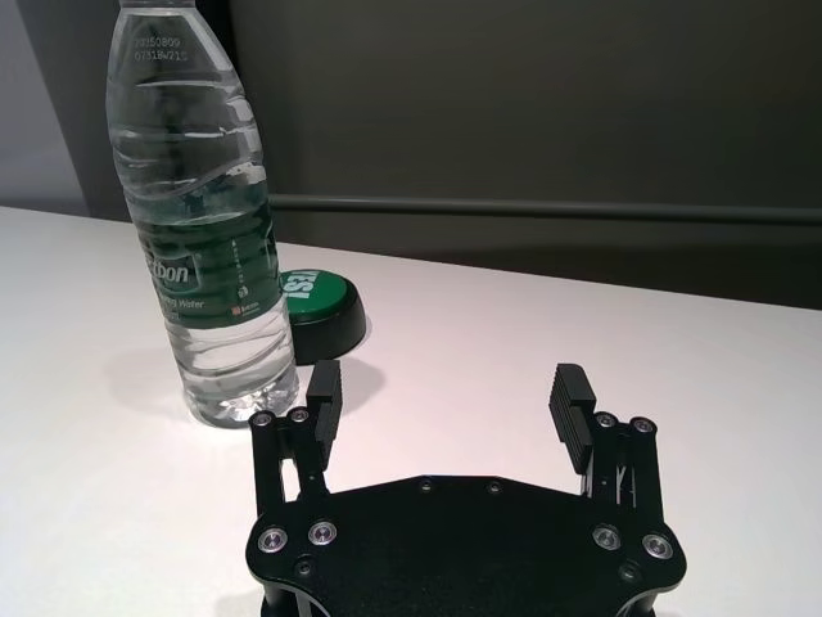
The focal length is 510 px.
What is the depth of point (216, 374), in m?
0.254
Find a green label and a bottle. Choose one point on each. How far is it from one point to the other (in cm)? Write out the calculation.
Green label: at (212, 270), depth ≈ 22.6 cm
Bottle: at (184, 135), depth ≈ 20.0 cm
Gap in the image plane ≈ 5.1 cm
Depth gap = 22.6 − 20.0 = 2.6 cm
Total distance = √(gap in the image plane² + depth gap²) = √(5.1² + 2.6²) = 5.7 cm
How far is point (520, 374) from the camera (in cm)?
31.5
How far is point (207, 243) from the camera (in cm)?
22.0
